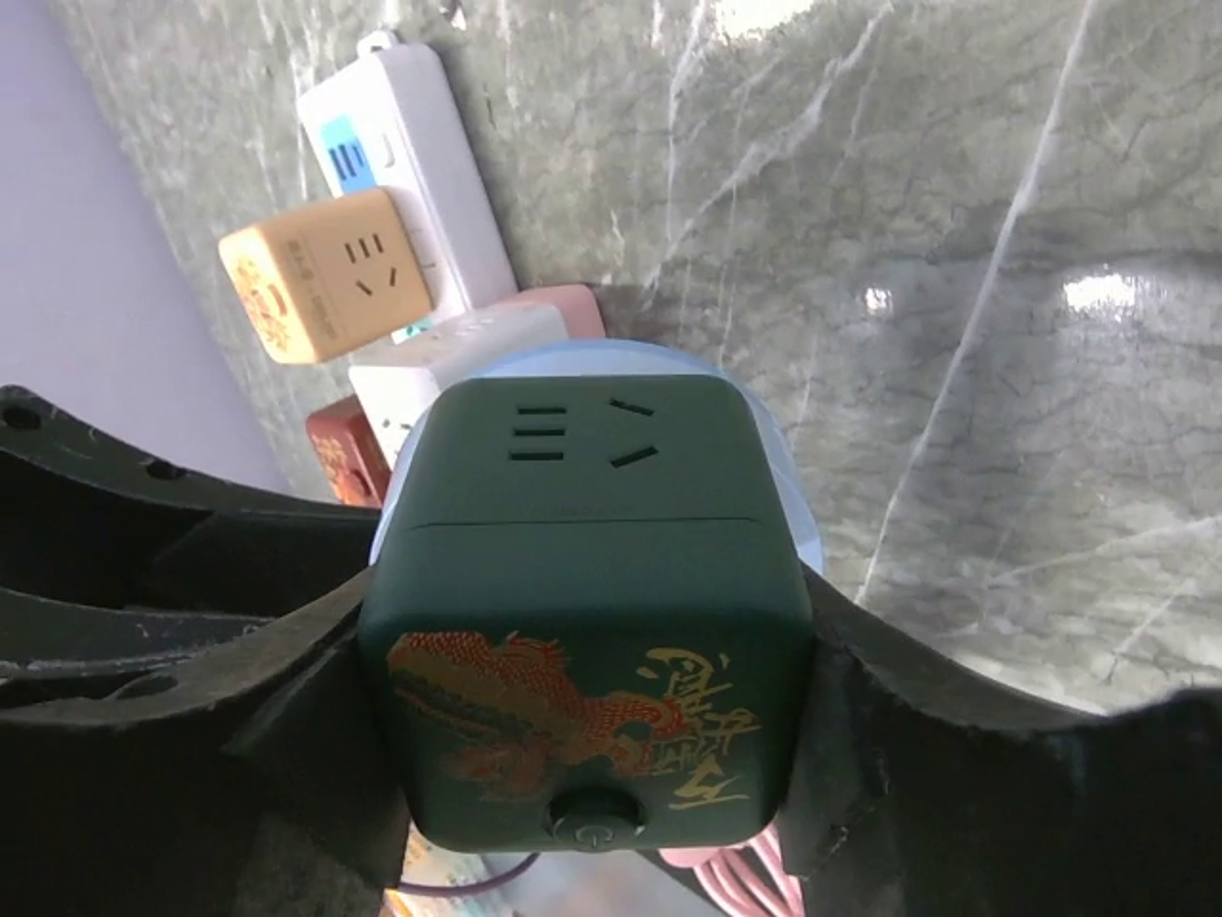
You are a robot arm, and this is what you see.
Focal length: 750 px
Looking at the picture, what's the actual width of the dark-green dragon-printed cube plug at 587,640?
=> About 2.0 inches
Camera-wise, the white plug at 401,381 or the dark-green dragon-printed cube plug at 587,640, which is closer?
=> The dark-green dragon-printed cube plug
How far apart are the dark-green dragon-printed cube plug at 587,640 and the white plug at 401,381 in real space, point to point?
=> About 7.3 inches
